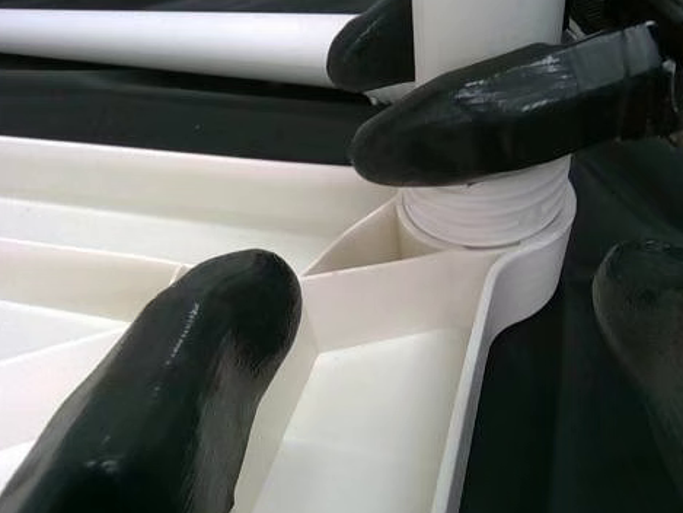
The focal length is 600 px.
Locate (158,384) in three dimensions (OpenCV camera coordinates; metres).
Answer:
(-0.019, 0.013, 0.064)

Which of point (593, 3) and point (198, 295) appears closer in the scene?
point (198, 295)

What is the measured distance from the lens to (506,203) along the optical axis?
155 mm

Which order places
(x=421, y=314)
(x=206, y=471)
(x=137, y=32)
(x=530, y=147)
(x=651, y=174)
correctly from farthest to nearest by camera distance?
1. (x=137, y=32)
2. (x=651, y=174)
3. (x=421, y=314)
4. (x=530, y=147)
5. (x=206, y=471)

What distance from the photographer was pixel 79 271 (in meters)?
0.203

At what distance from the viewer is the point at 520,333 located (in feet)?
0.597

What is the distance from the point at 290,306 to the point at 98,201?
18.0 centimetres

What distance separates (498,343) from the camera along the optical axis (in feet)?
0.591

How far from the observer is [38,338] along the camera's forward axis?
201 mm

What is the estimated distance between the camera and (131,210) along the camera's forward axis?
246mm

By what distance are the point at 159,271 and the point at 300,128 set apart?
121 millimetres

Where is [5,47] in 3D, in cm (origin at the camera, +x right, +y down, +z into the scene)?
(-21.2, -13.3, 38.6)

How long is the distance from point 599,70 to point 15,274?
19.6cm

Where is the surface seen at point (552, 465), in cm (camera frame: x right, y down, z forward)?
(5.4, 5.4, 15.1)

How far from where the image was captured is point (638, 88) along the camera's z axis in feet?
0.405

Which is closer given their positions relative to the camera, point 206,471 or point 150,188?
point 206,471

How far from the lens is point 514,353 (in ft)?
0.581

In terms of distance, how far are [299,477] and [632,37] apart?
0.131 meters

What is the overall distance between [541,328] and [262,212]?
10.9cm

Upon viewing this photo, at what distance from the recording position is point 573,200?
6.75 inches

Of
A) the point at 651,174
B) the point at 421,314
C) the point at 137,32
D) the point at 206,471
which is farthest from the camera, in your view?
the point at 137,32

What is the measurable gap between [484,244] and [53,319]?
14.5 centimetres

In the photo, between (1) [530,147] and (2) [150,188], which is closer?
(1) [530,147]
